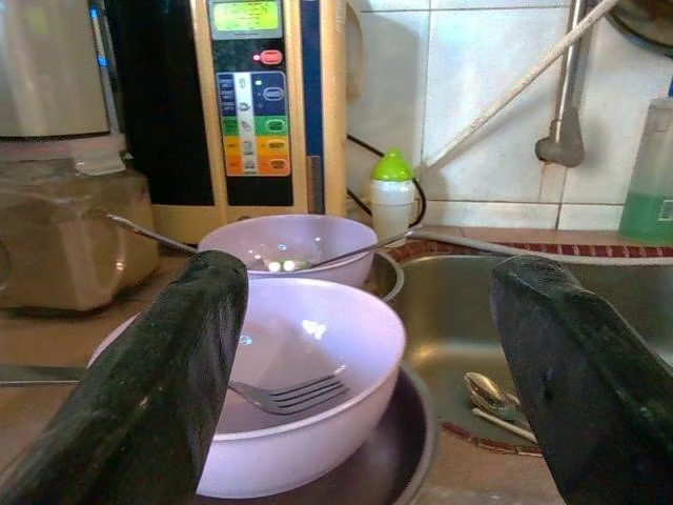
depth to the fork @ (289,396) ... 23.7cm
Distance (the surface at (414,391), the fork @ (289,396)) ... 6.9cm
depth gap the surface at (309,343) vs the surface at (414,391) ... 3.8cm
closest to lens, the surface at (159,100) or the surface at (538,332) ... The surface at (538,332)
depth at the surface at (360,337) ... 24.3cm
